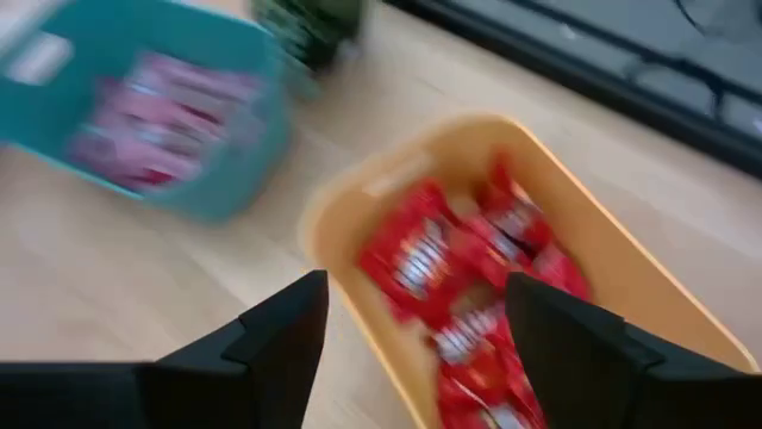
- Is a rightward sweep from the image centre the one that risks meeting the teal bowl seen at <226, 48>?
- no
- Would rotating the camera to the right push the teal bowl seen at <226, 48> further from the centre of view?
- yes
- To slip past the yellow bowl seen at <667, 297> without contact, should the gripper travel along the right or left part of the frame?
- left
